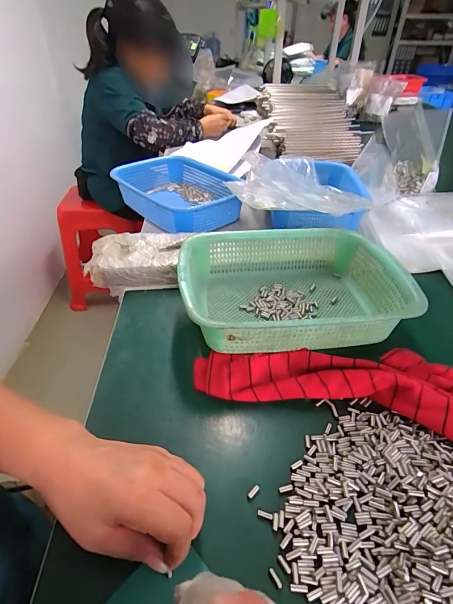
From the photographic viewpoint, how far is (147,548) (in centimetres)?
26.6

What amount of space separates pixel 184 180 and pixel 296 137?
0.43 meters

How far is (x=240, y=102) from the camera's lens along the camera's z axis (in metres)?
1.60

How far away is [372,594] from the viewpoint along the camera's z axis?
0.850 feet

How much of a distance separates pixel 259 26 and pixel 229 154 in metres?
0.77

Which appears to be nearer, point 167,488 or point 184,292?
point 167,488

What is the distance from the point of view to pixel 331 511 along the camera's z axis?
303 mm

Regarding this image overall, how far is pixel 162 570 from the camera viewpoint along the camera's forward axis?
26.8cm

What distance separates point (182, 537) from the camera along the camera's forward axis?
0.826 ft

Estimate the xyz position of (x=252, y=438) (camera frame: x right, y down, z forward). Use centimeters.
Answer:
(2.8, 14.3, 36.2)

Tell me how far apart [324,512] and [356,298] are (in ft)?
1.04

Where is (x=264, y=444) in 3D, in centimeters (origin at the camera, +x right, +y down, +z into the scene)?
(3.9, 14.7, 35.6)

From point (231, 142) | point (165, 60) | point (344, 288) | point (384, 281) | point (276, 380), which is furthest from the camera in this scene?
point (231, 142)

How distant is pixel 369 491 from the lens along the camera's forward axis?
0.31 meters

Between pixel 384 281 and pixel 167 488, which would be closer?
pixel 167 488

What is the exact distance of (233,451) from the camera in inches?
13.77

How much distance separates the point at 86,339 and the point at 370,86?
1.63 metres

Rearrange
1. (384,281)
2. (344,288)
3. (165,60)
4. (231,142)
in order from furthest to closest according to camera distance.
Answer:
1. (231,142)
2. (165,60)
3. (344,288)
4. (384,281)

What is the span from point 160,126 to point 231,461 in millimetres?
1047

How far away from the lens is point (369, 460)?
32.9 cm

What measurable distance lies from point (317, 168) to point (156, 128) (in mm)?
544

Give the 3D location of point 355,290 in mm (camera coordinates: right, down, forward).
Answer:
(202, -18, 541)

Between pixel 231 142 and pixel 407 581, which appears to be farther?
pixel 231 142
